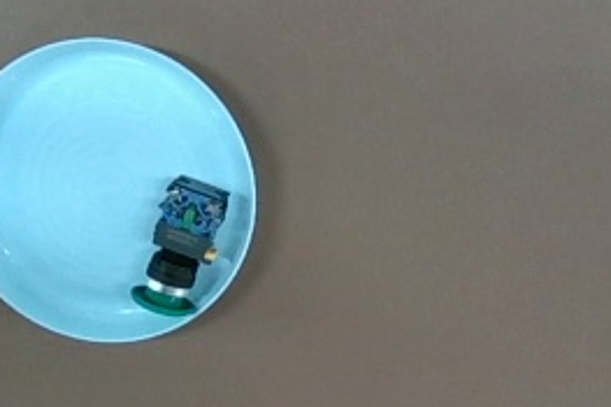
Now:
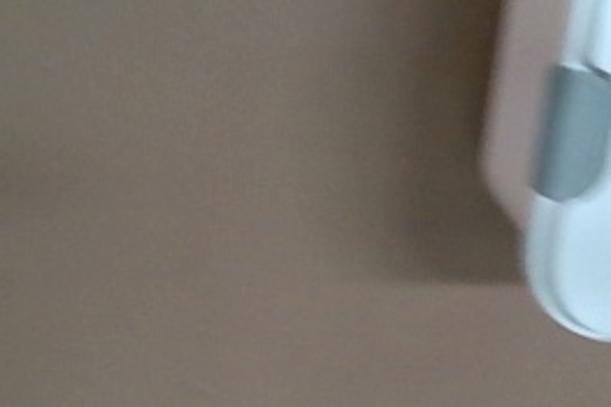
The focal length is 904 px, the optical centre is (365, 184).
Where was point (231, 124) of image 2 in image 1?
[551, 313]
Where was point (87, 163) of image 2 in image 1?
[413, 347]
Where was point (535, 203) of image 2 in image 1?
out of view
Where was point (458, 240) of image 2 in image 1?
out of view
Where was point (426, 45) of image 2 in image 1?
out of view
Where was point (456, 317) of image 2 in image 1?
out of view
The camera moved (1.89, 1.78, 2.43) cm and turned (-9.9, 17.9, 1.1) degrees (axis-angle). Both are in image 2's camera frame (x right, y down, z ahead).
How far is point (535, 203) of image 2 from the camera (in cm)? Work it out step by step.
Same point in image 1: out of view, so can't triangulate
Estimated depth ≈ 45.4 cm
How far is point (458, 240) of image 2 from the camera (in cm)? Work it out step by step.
Same point in image 1: out of view, so can't triangulate
Estimated depth ≈ 61.6 cm
